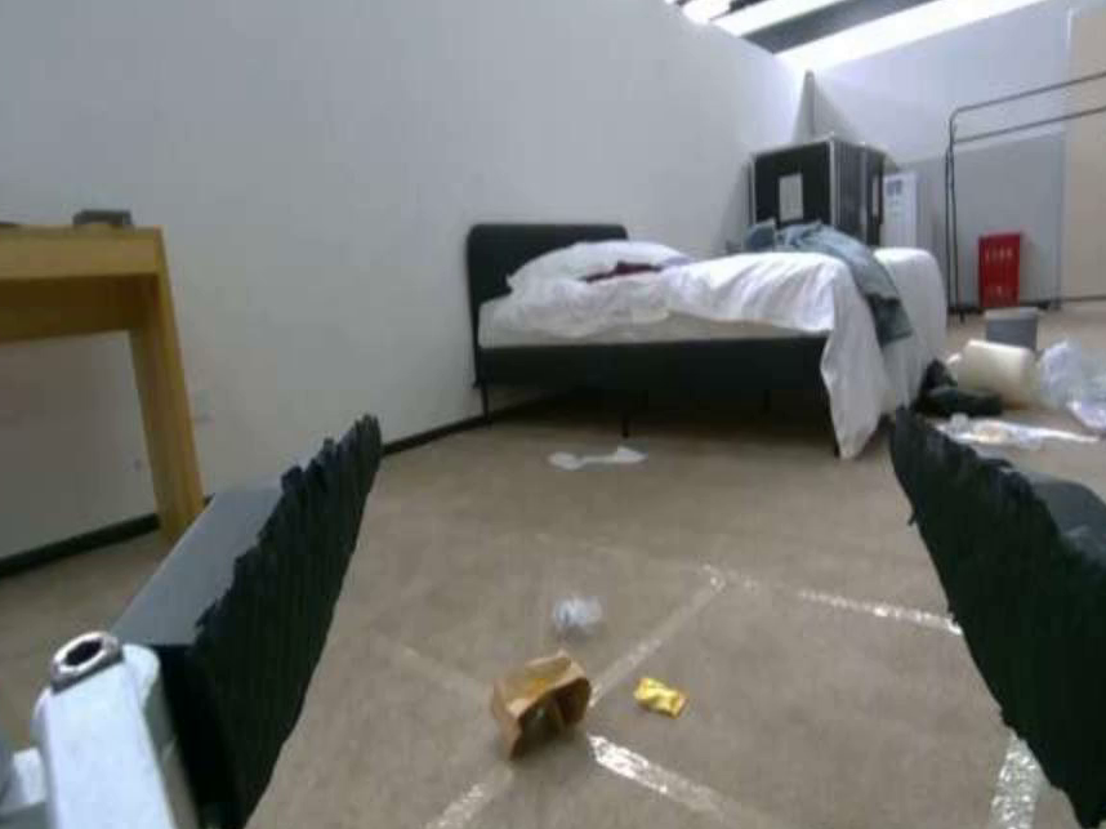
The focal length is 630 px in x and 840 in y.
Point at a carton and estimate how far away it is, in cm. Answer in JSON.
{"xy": [538, 700], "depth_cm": 96.6}
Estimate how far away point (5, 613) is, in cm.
173.1
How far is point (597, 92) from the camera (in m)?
4.23
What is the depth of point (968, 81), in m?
5.80
